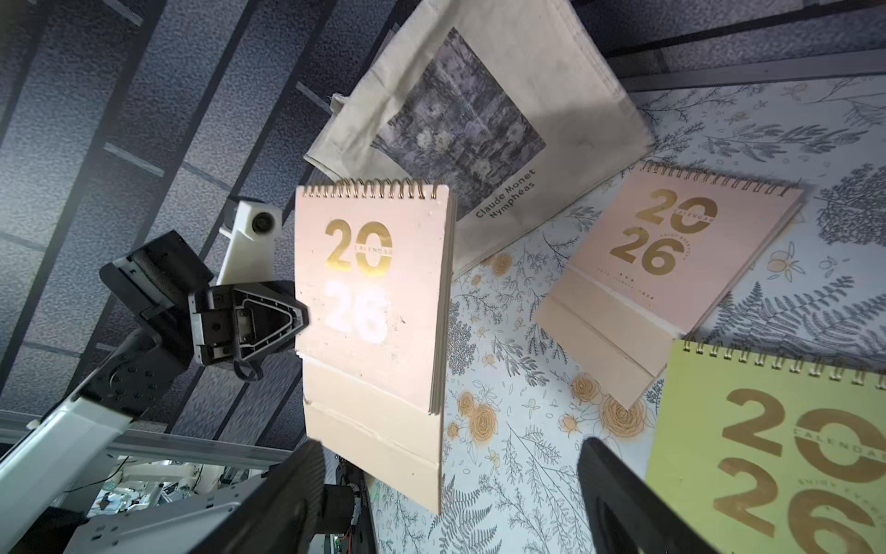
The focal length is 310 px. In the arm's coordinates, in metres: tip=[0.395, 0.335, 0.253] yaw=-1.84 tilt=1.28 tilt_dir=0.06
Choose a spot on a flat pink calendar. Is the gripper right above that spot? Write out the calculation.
Flat pink calendar: pixel (671, 268)
Where the gripper would land: (689, 508)
Offset right in the picture ≈ 0.059 m, after correcting for the viewing angle (in raw pixels, the point is left of the landing spot)
Offset up in the picture ≈ 0.173 m
Picture right, in the arm's axes = (cos(yaw), sin(yaw)) = (cos(-1.84), sin(-1.84)) = (-0.266, -0.964)
Picture up, in the arm's axes = (-sin(yaw), cos(yaw)) = (0.964, -0.266)
Move = offset right × picture right + offset up × picture up = 0.059 × (-0.266, -0.964) + 0.173 × (0.964, -0.266) = (0.151, -0.103) m
Target = tip + move = (0.395, 0.335) + (0.151, -0.103) = (0.546, 0.232) m
Length of the move = √(0.151² + (-0.103)²) = 0.183 m
Lined up (within 0.02 m)? 0.183 ≥ 0.02, so no
